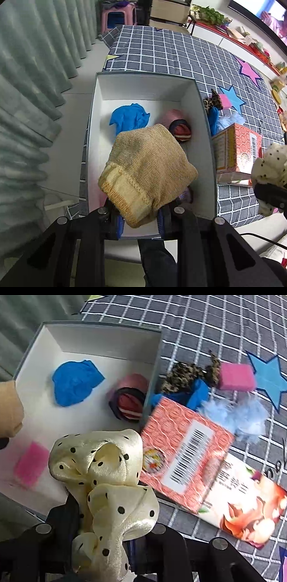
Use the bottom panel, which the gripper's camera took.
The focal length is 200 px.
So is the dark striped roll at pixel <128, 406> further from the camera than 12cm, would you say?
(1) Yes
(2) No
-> 1
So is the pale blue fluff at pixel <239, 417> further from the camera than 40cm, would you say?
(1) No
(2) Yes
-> 1
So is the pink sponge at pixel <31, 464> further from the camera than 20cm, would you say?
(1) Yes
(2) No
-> 1
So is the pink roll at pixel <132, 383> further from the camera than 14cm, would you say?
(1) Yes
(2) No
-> 1
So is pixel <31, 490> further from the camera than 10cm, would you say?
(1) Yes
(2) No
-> 1
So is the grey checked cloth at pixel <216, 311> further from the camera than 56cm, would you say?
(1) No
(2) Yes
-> 1
